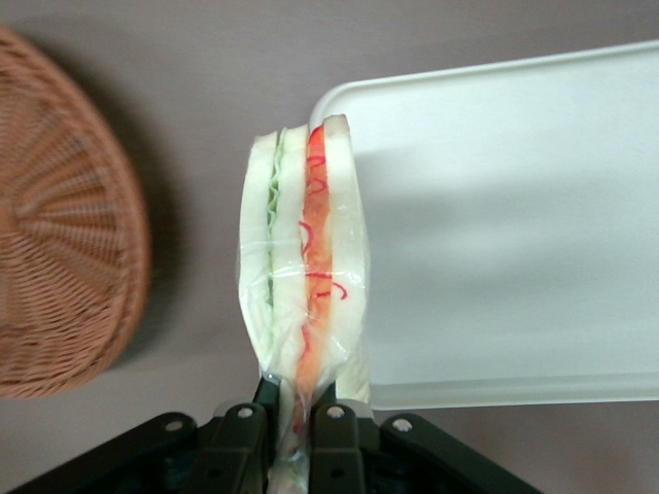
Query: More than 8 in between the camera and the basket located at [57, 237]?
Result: yes
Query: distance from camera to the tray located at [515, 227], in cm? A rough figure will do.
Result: approximately 30 cm
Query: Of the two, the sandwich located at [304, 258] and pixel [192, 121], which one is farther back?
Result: pixel [192, 121]
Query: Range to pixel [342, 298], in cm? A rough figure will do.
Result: approximately 14 cm
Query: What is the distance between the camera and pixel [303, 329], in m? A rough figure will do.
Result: approximately 0.14 m
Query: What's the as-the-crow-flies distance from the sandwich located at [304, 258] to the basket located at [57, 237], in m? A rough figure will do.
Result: approximately 0.28 m
